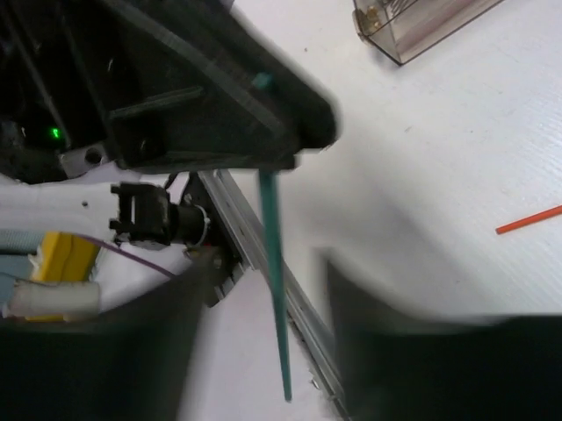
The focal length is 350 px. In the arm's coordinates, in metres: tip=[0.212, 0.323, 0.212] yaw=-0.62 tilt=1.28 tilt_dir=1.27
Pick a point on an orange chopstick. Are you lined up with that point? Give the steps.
Orange chopstick: at (515, 224)
Going straight down, the gripper lands at: (448, 278)
Offset right in the image: about 0.054 m
Offset up in the image: about 0.036 m
Image right, in the arm's axes = (cos(yaw), sin(yaw)) = (cos(-0.62), sin(-0.62)) = (0.814, -0.581)
Image up, in the arm's axes = (-sin(yaw), cos(yaw)) = (0.581, 0.814)
Move = offset right * image right + offset up * image up = 0.054 * (0.814, -0.581) + 0.036 * (0.581, 0.814) = (0.065, -0.002) m
Goal = tip + move = (0.212, 0.323) + (0.065, -0.002) = (0.277, 0.321) m
Distance to move = sqrt(0.065^2 + (-0.002)^2) = 0.065 m
Lined up (within 0.02 m)? 0.065 >= 0.02, so no
